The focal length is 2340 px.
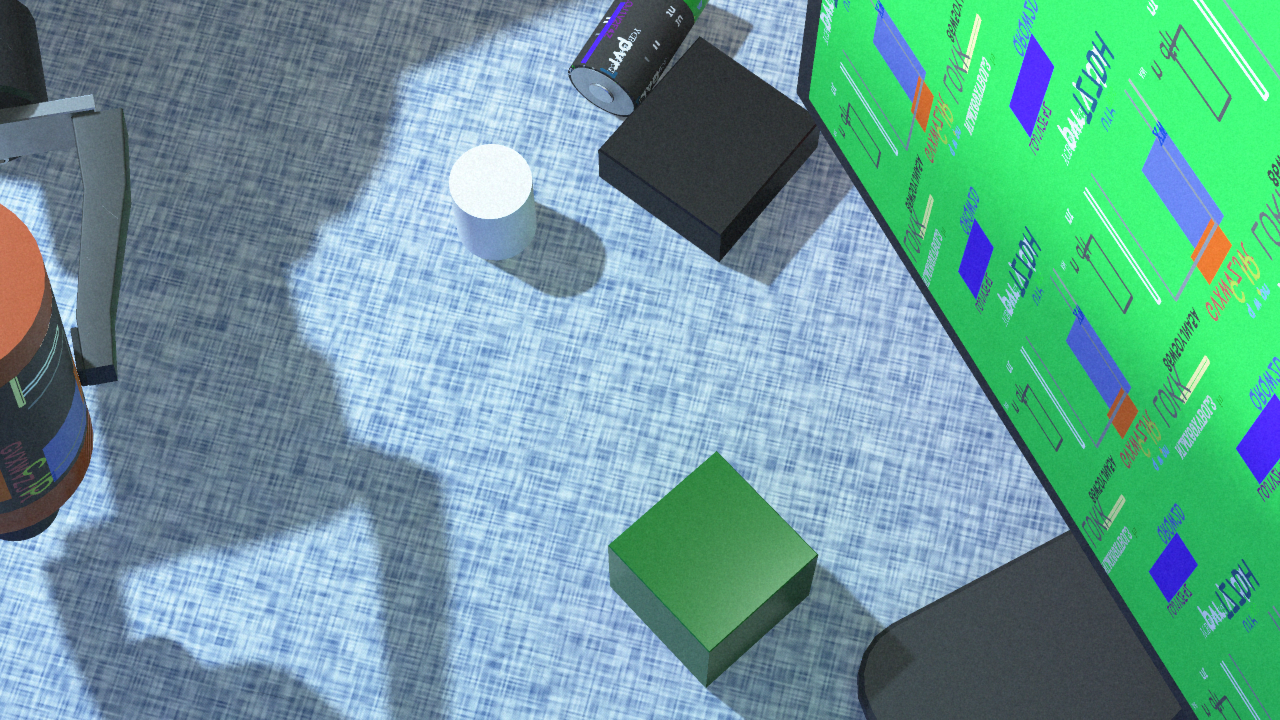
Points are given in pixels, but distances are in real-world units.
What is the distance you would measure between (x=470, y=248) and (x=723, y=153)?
10.8 centimetres

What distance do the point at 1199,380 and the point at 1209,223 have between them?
0.07 meters

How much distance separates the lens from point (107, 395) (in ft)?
3.02

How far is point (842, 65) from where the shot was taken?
0.81 m

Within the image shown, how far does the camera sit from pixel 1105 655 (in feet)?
2.86

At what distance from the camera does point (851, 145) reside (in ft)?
2.76

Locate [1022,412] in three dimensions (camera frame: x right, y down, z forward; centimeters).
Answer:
(13.1, 1.8, 80.2)

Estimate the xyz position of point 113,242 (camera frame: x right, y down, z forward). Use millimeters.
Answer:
(-174, -39, 773)

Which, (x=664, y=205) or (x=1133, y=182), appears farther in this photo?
(x=664, y=205)

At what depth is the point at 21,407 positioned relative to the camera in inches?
27.57

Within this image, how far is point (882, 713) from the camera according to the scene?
0.86 m

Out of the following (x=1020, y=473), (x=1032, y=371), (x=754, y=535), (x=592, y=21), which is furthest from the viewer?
(x=592, y=21)

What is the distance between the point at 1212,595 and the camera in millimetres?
714

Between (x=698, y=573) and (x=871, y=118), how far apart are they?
173 mm

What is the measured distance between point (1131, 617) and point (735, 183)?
0.793 feet

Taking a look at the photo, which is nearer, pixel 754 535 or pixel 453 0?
pixel 754 535

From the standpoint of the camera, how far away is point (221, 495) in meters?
0.91
